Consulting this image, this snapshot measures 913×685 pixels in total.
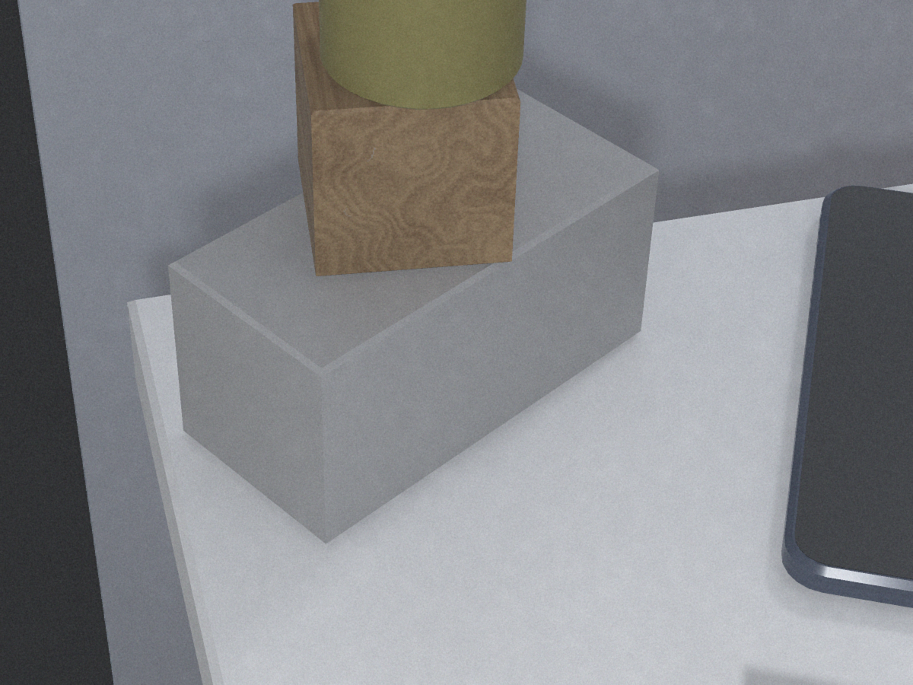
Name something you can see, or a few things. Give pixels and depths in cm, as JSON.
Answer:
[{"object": "block", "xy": [407, 342], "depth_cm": 41.0}]

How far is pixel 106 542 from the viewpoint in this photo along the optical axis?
2.785 ft

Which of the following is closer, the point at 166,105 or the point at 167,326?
the point at 167,326

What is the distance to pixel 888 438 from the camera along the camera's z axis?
1.461 ft

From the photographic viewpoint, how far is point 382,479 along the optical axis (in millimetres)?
430

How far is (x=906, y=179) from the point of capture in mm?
836

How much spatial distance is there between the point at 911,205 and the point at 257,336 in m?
0.195

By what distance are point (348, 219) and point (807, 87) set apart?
422 mm

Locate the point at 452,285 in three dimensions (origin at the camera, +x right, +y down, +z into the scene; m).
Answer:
(-0.001, -0.012, 0.415)

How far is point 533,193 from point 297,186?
0.323 meters

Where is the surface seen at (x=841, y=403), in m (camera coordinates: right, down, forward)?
(0.089, 0.014, 0.454)

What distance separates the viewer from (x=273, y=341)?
1.318 feet

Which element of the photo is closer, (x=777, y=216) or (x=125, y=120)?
(x=777, y=216)

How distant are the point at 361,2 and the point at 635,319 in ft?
0.434

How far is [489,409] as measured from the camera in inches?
17.64

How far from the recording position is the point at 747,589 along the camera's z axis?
1.379 ft

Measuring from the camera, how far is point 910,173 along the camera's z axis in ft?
2.737

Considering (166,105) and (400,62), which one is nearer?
(400,62)
